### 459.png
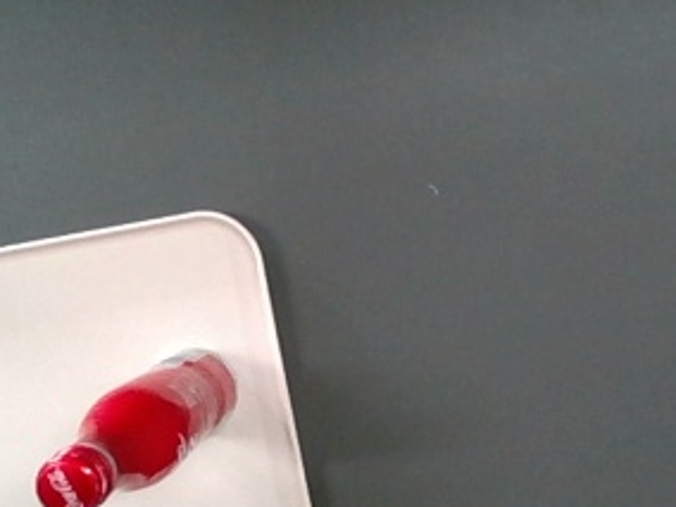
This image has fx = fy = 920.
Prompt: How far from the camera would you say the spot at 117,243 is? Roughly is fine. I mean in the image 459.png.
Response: The depth is 57 cm.

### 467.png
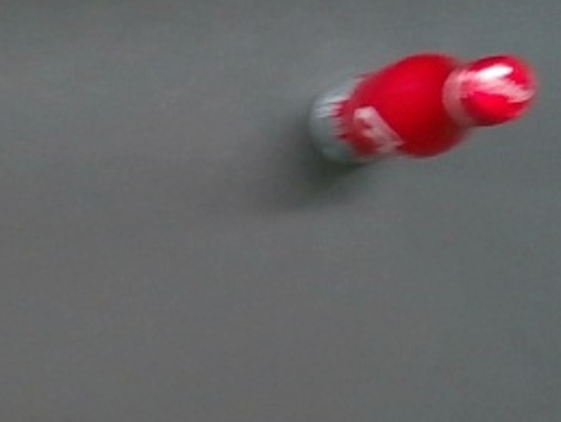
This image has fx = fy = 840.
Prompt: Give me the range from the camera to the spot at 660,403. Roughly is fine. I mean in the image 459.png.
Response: Looks like 54 cm.

